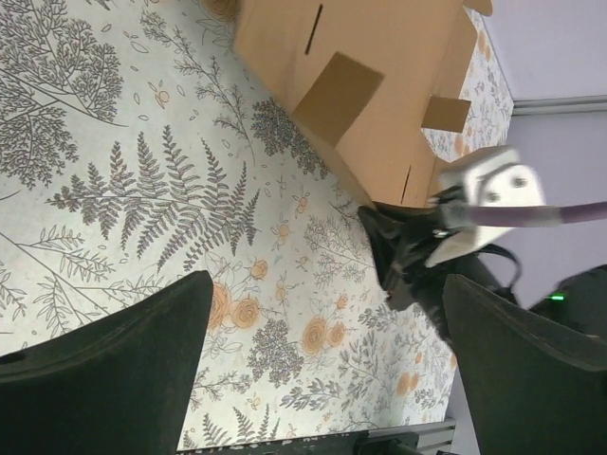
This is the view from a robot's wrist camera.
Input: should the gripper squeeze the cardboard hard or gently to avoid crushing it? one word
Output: Gently
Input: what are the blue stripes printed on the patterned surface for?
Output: There are no blue stripes on it; it's printed with ferns, leaves and flowers.
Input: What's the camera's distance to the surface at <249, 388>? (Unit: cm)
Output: 37.3 cm
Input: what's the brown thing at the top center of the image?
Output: a piece of cardboard, maybe a box
